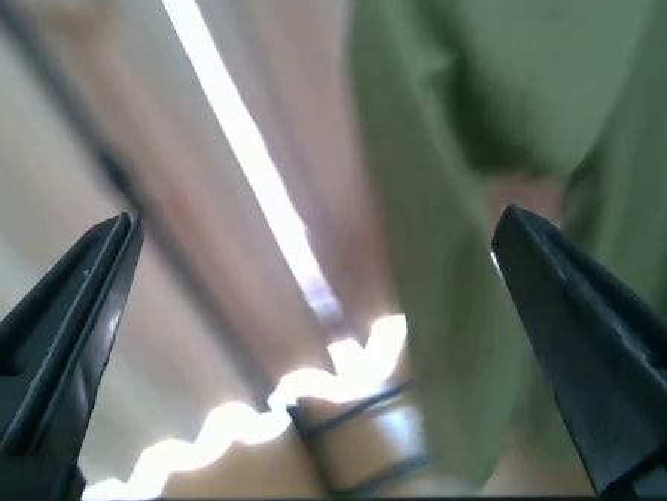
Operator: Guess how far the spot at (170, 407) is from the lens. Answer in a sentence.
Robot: The camera is 41.7 inches from the spot at (170, 407).
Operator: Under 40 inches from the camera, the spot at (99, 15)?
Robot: yes
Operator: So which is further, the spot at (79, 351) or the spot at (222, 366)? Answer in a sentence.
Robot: The spot at (222, 366) lies farther out.
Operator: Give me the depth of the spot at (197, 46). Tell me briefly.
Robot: 24.2 inches.
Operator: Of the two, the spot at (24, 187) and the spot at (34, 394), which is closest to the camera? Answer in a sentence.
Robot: The spot at (34, 394) is nearer the lens.
